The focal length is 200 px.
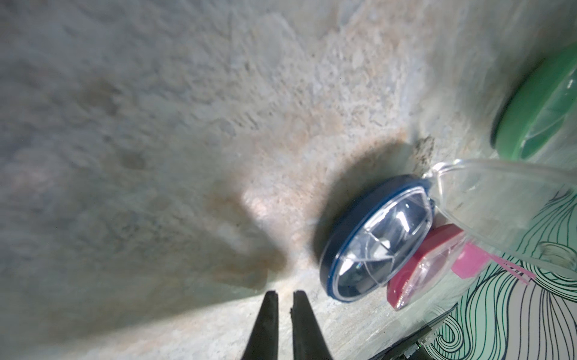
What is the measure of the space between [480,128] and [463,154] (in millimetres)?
17

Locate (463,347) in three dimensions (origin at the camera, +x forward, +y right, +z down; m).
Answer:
(0.578, 0.512, 0.440)

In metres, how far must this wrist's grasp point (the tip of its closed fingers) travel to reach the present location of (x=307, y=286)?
0.027

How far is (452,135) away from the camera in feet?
0.384

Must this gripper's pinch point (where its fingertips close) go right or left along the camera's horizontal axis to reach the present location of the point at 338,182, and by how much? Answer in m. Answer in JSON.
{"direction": "right", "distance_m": 0.023}

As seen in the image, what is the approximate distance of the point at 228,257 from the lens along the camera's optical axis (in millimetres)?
78

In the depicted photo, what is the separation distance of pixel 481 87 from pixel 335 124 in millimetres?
101

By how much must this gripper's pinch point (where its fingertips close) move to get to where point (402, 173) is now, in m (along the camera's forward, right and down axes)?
(0.014, 0.064, -0.056)

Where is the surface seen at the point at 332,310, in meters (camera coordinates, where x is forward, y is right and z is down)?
(0.153, 0.036, 0.090)

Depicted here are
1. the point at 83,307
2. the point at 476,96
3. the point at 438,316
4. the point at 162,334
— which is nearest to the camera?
the point at 83,307

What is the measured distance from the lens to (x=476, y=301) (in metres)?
0.572

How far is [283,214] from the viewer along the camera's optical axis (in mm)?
81

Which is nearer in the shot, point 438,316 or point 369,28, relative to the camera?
point 369,28

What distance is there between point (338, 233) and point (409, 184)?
3.8cm

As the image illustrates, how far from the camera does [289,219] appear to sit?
0.277ft

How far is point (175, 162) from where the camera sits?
0.175 feet

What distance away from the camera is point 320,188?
85 millimetres

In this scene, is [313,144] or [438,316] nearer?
[313,144]

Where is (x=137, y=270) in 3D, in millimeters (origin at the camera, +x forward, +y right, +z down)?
(62, -45, 25)

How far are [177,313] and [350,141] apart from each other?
0.303ft

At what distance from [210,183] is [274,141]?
0.023 metres

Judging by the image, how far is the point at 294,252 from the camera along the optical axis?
0.317 feet

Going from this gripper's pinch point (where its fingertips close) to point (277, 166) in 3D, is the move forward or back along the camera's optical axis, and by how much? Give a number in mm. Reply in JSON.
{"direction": "back", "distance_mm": 26}

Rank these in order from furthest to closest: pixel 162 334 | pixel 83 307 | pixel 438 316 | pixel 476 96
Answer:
pixel 438 316
pixel 476 96
pixel 162 334
pixel 83 307

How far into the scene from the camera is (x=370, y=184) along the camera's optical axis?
0.330ft

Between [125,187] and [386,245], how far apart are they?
0.120m

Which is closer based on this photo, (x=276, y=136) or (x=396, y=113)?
(x=276, y=136)
